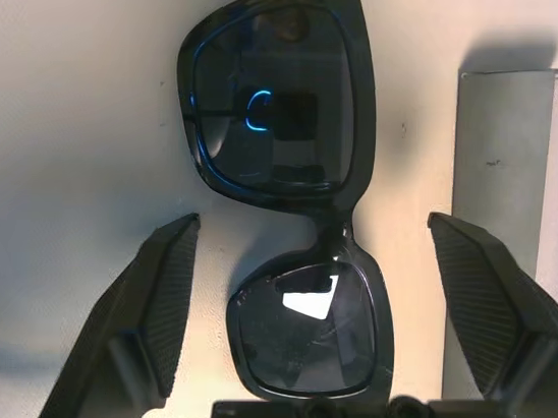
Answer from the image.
Input: Along the viewing direction, how far away is point 236,295? Tell me briefly.
Output: Around 13.7 cm.
Input: Along the viewing direction, how far away is point 395,144? Tell me briefly.
Output: Around 15.1 cm.
Input: Along the viewing direction, how far away is point 327,310? Tell me briefly.
Output: Around 13.9 cm.
Input: Along the viewing direction, how far away is point 138,169? Tell me briefly.
Output: Around 11.9 cm.
